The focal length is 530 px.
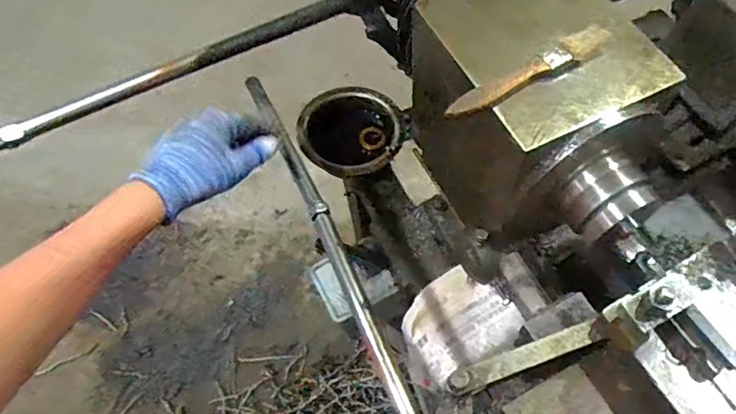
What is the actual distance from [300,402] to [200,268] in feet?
1.53

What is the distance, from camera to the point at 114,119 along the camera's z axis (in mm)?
578

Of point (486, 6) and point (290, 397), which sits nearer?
point (486, 6)

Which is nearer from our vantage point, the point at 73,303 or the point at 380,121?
the point at 73,303

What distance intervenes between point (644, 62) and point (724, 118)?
0.22 meters

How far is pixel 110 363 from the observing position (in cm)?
135.6

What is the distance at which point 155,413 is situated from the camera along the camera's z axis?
129.0 cm

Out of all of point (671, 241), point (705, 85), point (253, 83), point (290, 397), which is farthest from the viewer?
point (290, 397)

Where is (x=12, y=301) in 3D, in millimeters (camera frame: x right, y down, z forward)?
(-226, 62, 380)

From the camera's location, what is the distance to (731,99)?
51.8 centimetres

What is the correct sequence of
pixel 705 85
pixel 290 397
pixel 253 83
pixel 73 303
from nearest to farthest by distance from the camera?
1. pixel 73 303
2. pixel 705 85
3. pixel 253 83
4. pixel 290 397

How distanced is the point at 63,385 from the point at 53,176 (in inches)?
36.11

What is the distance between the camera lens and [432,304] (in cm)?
62.5

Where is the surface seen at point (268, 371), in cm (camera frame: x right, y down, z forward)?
(-22.8, 39.2, 130.9)

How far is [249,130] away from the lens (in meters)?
0.51

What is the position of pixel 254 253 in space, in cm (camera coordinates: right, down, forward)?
(-29.1, 12.5, 146.7)

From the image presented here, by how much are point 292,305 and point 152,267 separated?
14.69 inches

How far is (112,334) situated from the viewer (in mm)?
1393

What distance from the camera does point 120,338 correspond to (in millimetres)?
1386

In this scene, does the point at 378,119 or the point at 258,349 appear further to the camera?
the point at 258,349

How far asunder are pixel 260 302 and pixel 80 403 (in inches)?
17.58

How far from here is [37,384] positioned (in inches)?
52.63

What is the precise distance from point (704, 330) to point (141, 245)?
1344mm
